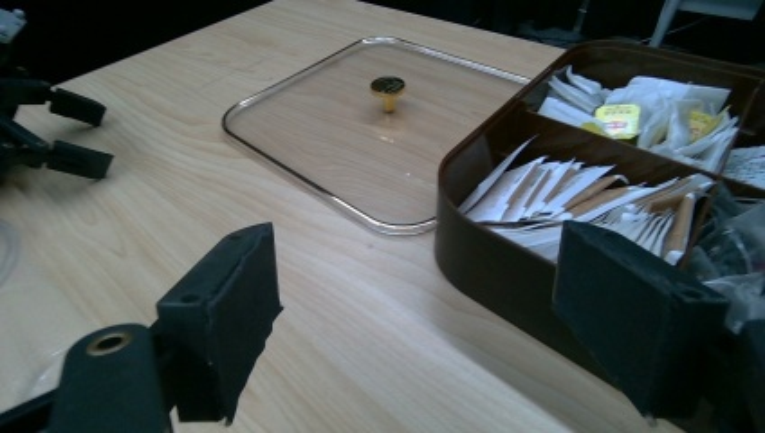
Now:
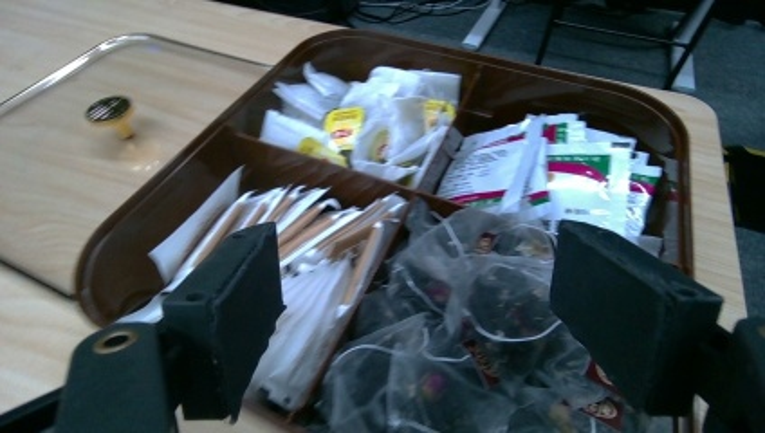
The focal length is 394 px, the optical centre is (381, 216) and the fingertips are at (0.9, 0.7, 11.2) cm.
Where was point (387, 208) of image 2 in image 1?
[694, 184]
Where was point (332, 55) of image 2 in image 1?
[596, 61]
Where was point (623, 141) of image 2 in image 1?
out of view
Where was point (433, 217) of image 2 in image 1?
[741, 200]
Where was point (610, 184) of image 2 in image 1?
out of view
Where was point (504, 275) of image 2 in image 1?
out of view
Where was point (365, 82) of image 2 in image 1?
[625, 87]
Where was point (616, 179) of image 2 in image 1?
out of view
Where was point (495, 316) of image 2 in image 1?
out of view
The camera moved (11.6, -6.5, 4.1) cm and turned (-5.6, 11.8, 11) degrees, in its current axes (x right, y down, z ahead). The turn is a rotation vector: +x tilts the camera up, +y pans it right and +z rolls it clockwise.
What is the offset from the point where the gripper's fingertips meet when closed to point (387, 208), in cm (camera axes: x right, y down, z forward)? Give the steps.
Match in image 1: (694, 184)
Lens distortion: small
Corrected for the turn = (694, 184) rotated by (5.6, -11.8, -11) degrees = (570, 105)
Parallax in x = 570 − 387 = 183 px
Pixels from centre = 570 − 381 = 189 px
Depth = (focal length × move right − pixels from centre × move ahead) ÷ parallax = (394 × 11.6 − 189 × 4.1) ÷ 183 = (4570.4 − 774.9) ÷ 183 = 3795.5 ÷ 183 = 20.7 cm
Right of the camera = (x − centre x) × depth ÷ focal length = (387 − 381) × 20.7 ÷ 394 = 0.3 cm
Down from the camera = (y − centre y) × depth ÷ focal length = (208 − 216) × 20.7 ÷ 394 = -0.4 cm
From the fingertips = (right, down, depth) − fingertips = (0.3, -0.4, 20.7) − (0.9, 0.7, 11.2) = (-0.6, -1.1, 9.5) cm
Would the fingertips close on that exact spot? no
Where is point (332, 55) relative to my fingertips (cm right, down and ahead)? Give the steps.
Match in image 1: (596, 61)
Lens distortion: small
Corrected for the turn = (596, 61) rotated by (5.6, -11.8, -11) degrees = (473, -1)
Parallax in x = 473 − 332 = 141 px
Pixels from centre = 473 − 381 = 92 px
Depth = (focal length × move right − pixels from centre × move ahead) ÷ parallax = (394 × 11.6 − 92 × 4.1) ÷ 141 = (4570.4 − 377.2) ÷ 141 = 4193.2 ÷ 141 = 29.7 cm
Right of the camera = (x − centre x) × depth ÷ focal length = (332 − 381) × 29.7 ÷ 394 = -3.7 cm
Down from the camera = (y − centre y) × depth ÷ focal length = (55 − 216) × 29.7 ÷ 394 = -12.1 cm
From the fingertips = (right, down, depth) − fingertips = (-3.7, -12.1, 29.7) − (0.9, 0.7, 11.2) = (-4.6, -12.8, 18.5) cm
Would the fingertips close on that exact spot? no
